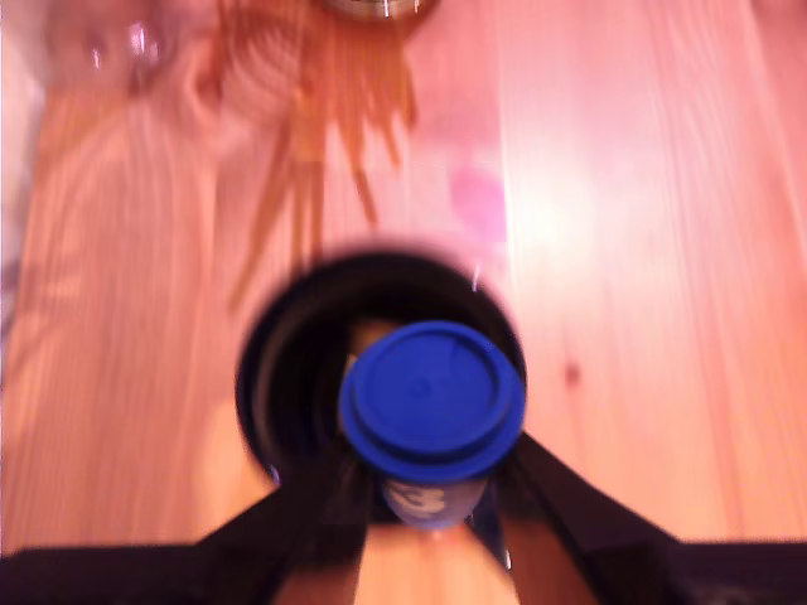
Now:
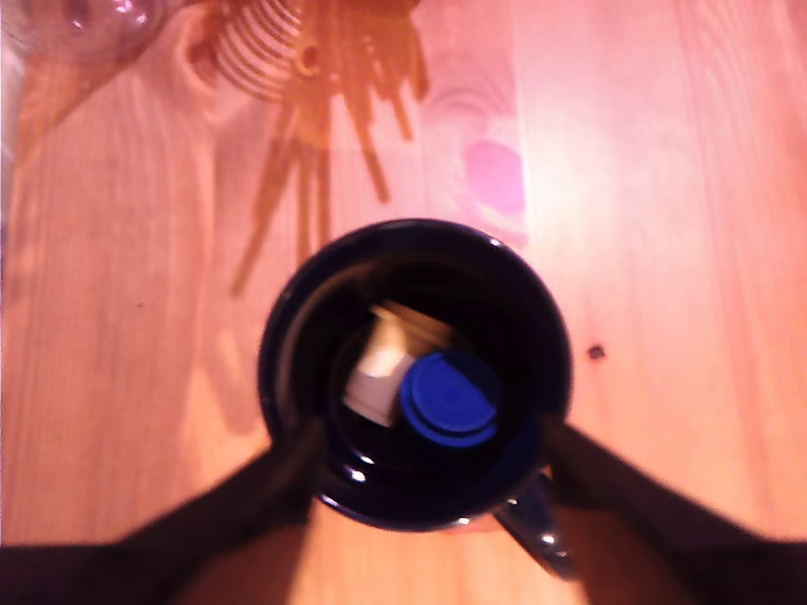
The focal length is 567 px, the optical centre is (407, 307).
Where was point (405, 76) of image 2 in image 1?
[396, 108]
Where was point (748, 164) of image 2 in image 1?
[721, 197]
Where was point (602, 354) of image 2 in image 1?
[576, 376]
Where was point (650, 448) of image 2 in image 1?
[620, 466]
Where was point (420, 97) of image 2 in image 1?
[410, 128]
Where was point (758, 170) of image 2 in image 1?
[731, 203]
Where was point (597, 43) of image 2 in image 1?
[578, 81]
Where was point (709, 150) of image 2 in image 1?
[683, 183]
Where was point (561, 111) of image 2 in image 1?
[543, 145]
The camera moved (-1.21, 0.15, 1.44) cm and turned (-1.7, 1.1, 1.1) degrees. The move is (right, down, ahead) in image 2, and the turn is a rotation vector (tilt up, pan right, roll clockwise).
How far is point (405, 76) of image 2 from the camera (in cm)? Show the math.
In image 1: (396, 108)
Lens distortion: small
Without the rotation = (396, 108) rotated by (1.7, -1.1, -1.1) degrees = (381, 89)
Disparity in x = 381 - 405 = -24 px
Pixels from centre = 381 - 407 = -26 px
Depth = (focal length * move right - pixels from centre * move ahead) / disparity = (567 * (-1.21) - (-26) * 1.44) / (-24) = (-686.07 - (-37.44)) / (-24) = -648.63 / (-24) = 27.0 cm
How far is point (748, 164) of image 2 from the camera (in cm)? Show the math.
In image 1: (721, 197)
Lens distortion: small
Without the rotation = (721, 197) rotated by (1.7, -1.1, -1.1) degrees = (707, 175)
Disparity in x = 707 - 748 = -41 px
Pixels from centre = 707 - 407 = 300 px
Depth = (focal length * move right - pixels from centre * move ahead) / disparity = (567 * (-1.21) - 300 * 1.44) / (-41) = (-686.07 - 432) / (-41) = -1118.07 / (-41) = 27.3 cm
